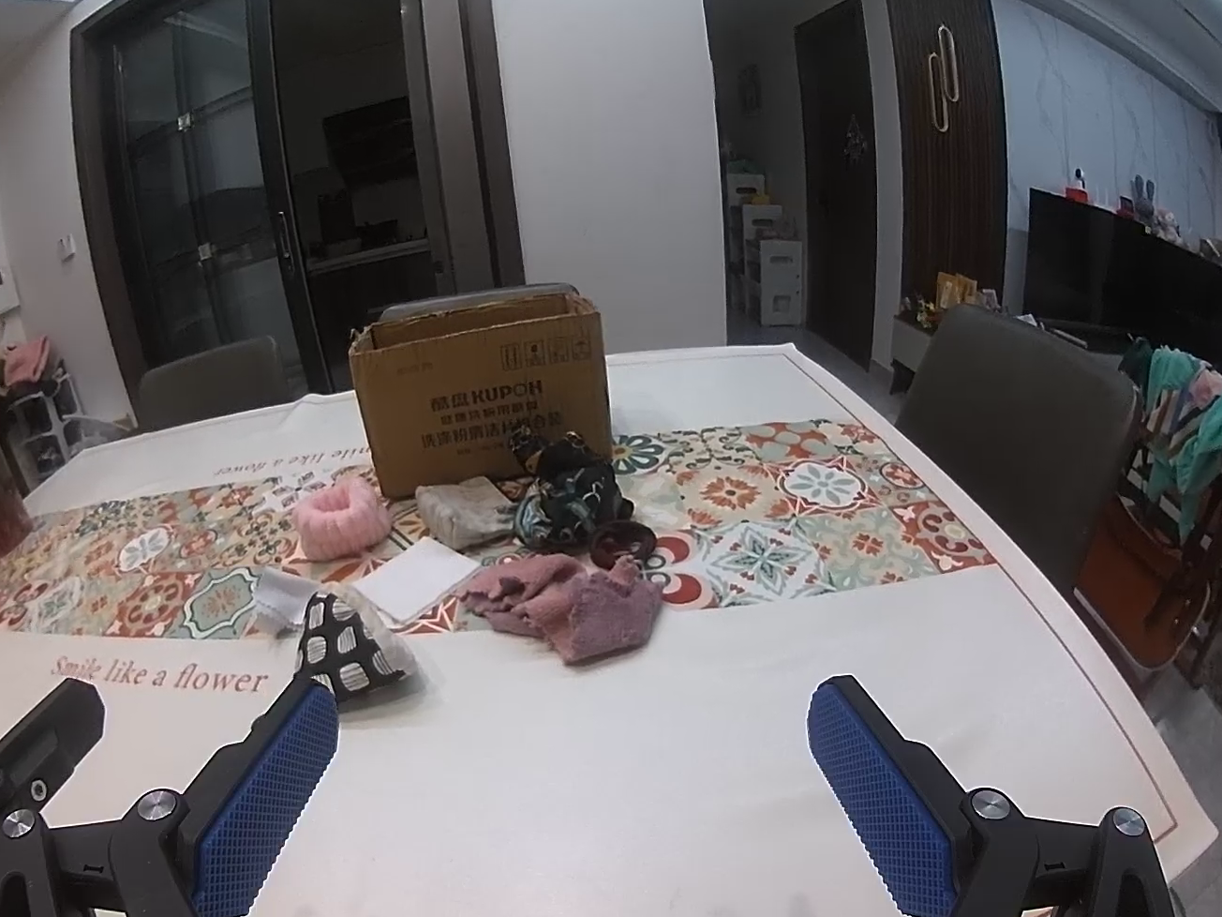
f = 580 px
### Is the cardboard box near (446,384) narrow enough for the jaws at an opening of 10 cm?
No.

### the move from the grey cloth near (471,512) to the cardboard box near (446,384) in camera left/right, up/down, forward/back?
2.7 cm left / 11.4 cm up / 1.1 cm forward.

